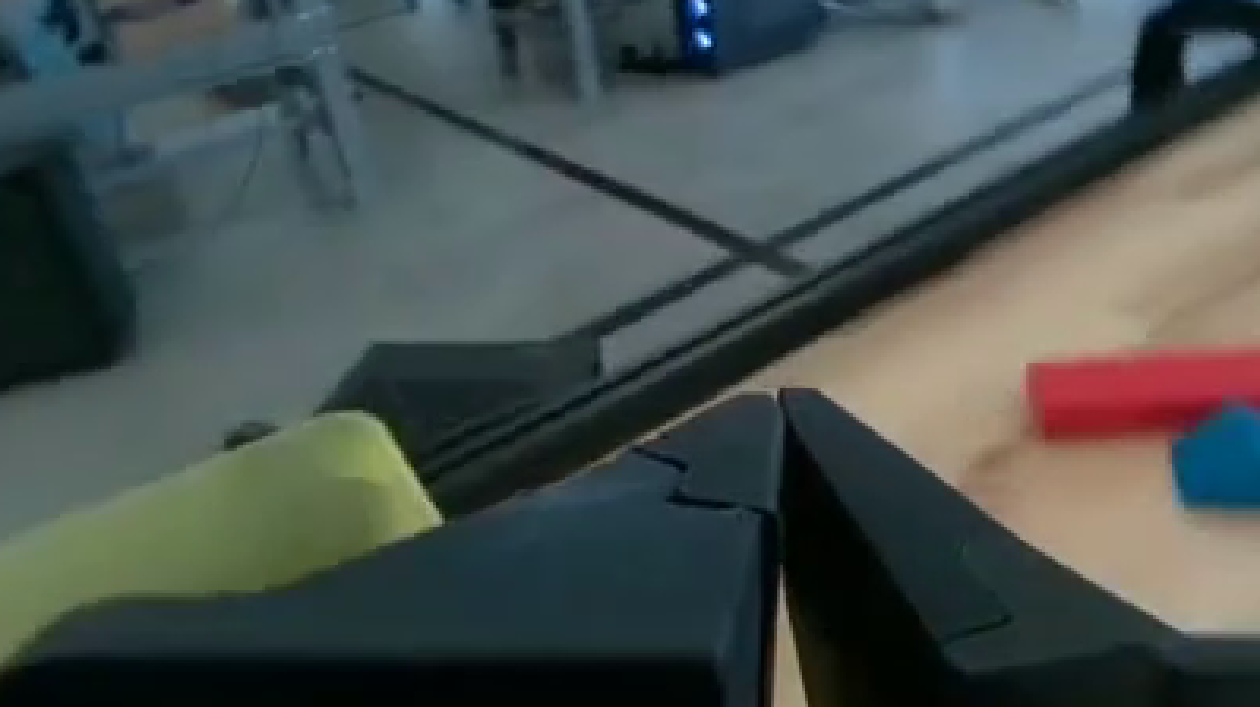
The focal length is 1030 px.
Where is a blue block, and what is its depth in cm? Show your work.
Position in the image: (1239, 465)
Edges: (1248, 408), (1248, 509)
Size in the image = 509 - 408 = 101 px
Actual size ≈ 3.1 cm
Depth = focal length * actual size / size in the image = 1030 * 3.1 / 101 = 31.6 cm
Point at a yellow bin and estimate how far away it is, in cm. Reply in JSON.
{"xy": [311, 497], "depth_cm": 29.6}
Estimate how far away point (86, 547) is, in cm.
27.6
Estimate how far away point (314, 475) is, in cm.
29.5
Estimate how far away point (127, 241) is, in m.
3.110
